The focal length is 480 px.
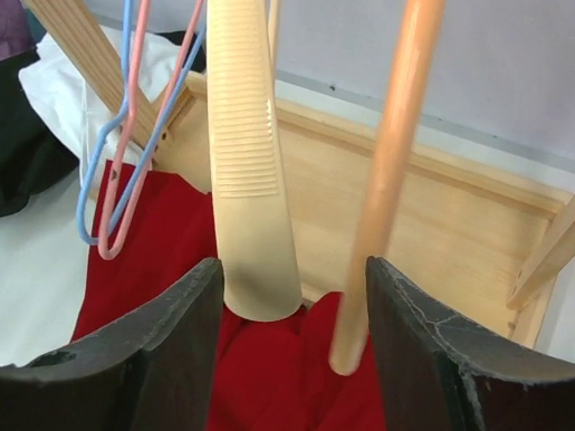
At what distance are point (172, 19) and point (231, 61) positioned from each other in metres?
0.737

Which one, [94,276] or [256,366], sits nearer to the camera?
[256,366]

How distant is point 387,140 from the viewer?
0.517 feet

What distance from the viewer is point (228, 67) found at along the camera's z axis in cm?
15.1

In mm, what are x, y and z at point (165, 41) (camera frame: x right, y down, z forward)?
(-195, -279, 777)

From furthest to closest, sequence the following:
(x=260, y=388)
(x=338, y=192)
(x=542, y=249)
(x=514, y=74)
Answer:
(x=338, y=192)
(x=514, y=74)
(x=260, y=388)
(x=542, y=249)

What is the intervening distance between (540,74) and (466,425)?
0.577 m

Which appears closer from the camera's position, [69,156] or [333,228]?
[333,228]

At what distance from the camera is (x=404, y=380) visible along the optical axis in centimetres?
9.6

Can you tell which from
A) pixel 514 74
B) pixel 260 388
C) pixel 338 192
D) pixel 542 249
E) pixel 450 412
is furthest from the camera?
pixel 338 192

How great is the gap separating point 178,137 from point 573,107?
527mm

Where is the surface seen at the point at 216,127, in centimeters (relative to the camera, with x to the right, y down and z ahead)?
(-2.2, -2.7, 15.1)

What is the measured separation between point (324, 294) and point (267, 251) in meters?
0.402

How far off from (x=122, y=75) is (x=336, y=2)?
0.281m

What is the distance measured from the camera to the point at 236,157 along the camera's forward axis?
0.150 metres

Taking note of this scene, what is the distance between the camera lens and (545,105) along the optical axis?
57.1 centimetres

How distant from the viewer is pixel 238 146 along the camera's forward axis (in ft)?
0.492

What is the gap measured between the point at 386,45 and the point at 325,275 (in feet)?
1.005

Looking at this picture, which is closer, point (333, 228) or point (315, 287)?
point (315, 287)

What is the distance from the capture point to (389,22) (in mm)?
588

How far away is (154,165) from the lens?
0.709 meters

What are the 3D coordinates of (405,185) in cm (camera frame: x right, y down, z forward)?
(15.6, -3.9, 63.1)

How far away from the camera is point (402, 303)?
0.102m
